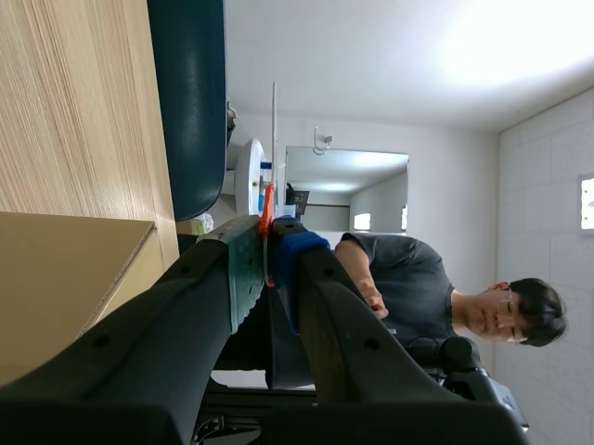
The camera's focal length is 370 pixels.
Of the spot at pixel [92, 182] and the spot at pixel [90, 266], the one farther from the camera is the spot at pixel [92, 182].
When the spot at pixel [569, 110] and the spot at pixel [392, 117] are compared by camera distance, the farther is the spot at pixel [392, 117].
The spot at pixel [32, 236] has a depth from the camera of 18.4 cm.
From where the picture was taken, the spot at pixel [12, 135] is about 23.0 cm away.
